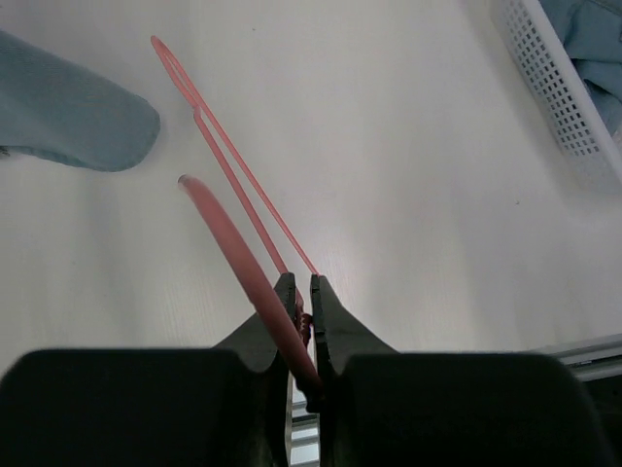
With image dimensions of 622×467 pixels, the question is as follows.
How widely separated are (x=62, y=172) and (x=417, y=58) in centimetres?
45.8

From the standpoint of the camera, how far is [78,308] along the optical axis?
1.455 ft

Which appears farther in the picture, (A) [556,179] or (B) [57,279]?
(A) [556,179]

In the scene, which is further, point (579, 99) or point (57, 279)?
point (57, 279)

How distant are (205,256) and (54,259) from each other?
0.580 ft

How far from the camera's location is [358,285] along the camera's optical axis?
465mm

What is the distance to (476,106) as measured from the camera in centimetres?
48.1

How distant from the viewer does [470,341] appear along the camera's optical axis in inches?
18.56

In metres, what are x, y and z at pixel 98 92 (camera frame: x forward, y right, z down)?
(0.437, -0.249, -0.168)

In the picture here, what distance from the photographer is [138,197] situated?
0.452 m

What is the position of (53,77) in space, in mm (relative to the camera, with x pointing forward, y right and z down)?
(419, -289, -179)

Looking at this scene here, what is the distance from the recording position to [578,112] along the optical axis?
0.402 meters

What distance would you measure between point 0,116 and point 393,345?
52.8 cm

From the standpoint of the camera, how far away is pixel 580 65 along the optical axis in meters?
0.424

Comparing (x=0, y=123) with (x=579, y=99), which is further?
(x=0, y=123)

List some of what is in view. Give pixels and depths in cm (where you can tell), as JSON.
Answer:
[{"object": "basket", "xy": [548, 88], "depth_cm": 43.4}, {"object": "hanger", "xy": [225, 166]}]

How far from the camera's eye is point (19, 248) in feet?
1.449

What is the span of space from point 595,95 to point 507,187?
0.133 meters
